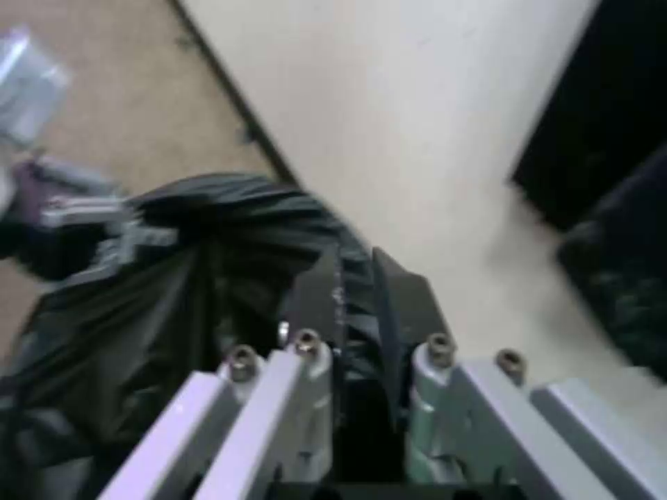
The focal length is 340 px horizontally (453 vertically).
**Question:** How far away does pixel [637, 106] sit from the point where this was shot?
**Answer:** approximately 30.2 centimetres

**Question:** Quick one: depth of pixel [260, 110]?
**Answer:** approximately 94.7 centimetres

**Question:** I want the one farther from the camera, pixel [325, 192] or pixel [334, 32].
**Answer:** pixel [325, 192]

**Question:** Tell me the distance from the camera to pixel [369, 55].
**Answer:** approximately 60.0 centimetres

